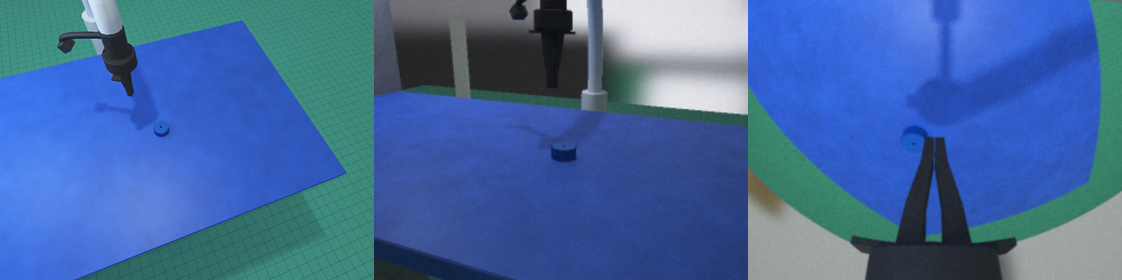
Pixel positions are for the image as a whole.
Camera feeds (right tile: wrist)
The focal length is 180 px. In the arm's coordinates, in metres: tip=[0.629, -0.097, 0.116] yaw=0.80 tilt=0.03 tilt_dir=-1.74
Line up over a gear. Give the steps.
Gear: at (913, 138)
Spot straight below the gripper: (937, 92)
Error right in the image ≈ -0.038 m
Error up in the image ≈ -0.076 m
Image right, in the arm's axes = (cos(yaw), sin(yaw)) = (cos(0.80), sin(0.80)) = (0.697, 0.717)
Image up, in the arm's axes = (-sin(yaw), cos(yaw)) = (-0.717, 0.697)
Move = error right · image right + error up · image up = -0.038 · (0.697, 0.717) + (-0.076) · (-0.717, 0.697) = (0.028, -0.080) m
Target = tip + move = (0.629, -0.097) + (0.028, -0.080) = (0.657, -0.177) m
Distance to move = √(0.028² + (-0.080)²) = 0.085 m
Lined up to begin with (within 0.02 m)? 0.085 ≥ 0.02, so no
